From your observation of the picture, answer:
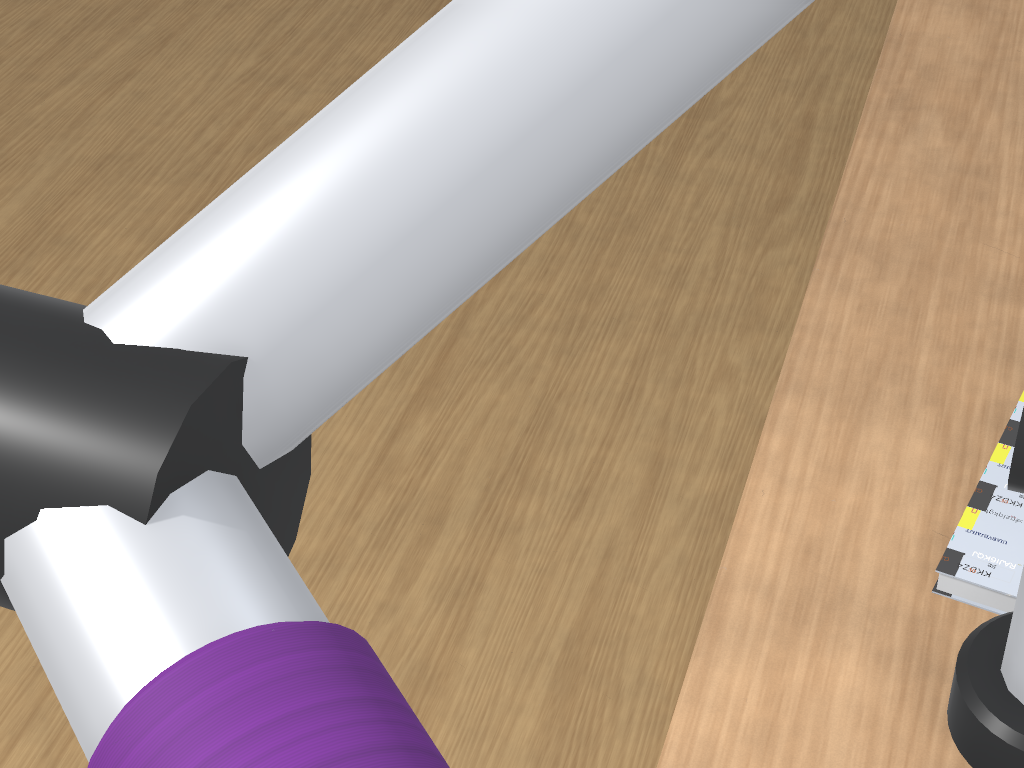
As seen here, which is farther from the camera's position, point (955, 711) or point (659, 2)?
point (955, 711)

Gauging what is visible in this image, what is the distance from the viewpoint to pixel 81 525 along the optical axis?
30.1cm

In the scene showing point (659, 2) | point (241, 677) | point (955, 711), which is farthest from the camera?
point (955, 711)

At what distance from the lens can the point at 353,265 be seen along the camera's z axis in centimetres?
32.2

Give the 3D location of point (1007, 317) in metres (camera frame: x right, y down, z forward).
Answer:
(0.275, -0.037, 0.927)

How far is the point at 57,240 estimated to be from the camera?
8.289 feet

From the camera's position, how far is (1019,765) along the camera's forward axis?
65.4 cm

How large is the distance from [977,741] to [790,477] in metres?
0.192

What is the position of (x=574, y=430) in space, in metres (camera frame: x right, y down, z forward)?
(0.080, 0.059, 2.134)

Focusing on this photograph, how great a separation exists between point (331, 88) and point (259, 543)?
265.0 centimetres

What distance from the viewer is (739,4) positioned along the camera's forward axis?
1.103ft

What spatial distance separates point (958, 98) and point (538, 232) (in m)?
0.851

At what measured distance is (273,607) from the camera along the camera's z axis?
0.291 m

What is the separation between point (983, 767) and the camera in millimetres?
670

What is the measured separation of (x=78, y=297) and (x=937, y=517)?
181.5 cm

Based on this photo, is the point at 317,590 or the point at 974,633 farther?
the point at 317,590

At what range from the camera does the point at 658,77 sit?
33.5 cm

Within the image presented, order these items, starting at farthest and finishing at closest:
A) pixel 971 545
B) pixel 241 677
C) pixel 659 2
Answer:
pixel 971 545 → pixel 659 2 → pixel 241 677

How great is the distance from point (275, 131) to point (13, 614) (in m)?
1.119

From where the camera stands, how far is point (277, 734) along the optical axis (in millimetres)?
264

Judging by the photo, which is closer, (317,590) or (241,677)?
(241,677)

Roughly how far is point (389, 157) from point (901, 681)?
0.472 m

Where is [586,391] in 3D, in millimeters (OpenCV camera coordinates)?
(98, 10, 2197)
